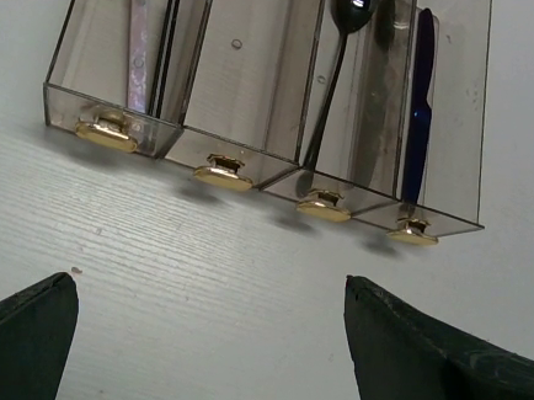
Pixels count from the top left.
> State the lateral offset of the spoon near [356, 0] with respect to the gripper tips.
[A] 4.4in right
[B] 4.4in left
A
> How far left or right should I steer the arm to line up with the deep blue knife near [416, 147]?
[A] 6.8in right
[B] 6.8in left
A
> By how much should the gripper move forward to bring its tips level with the deep blue knife near [416, 147]?
[A] 9.8in
[B] 15.9in
A
> Please estimate how far the spoon near [356, 0] lies ahead of the gripper tips along its pointing axis.
[A] 12.8in
[B] 7.2in
A
